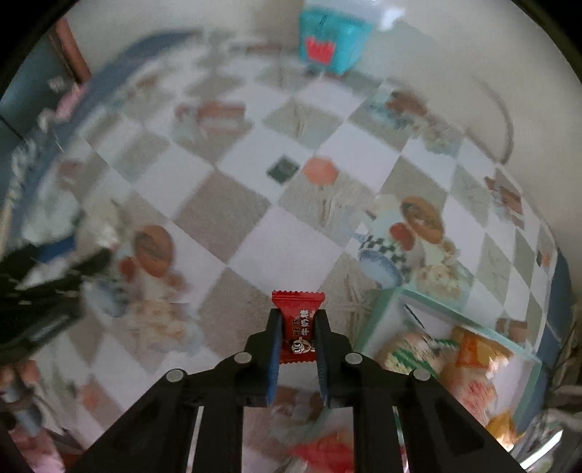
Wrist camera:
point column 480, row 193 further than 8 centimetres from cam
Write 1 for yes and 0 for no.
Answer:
1
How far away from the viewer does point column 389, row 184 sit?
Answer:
roughly 18.7 centimetres
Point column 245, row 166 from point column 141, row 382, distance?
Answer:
roughly 21.7 centimetres
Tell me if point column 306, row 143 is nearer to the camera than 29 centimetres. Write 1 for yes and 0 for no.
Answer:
1
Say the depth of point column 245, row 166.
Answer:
roughly 18.4 centimetres
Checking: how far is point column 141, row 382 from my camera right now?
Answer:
roughly 14.1 centimetres
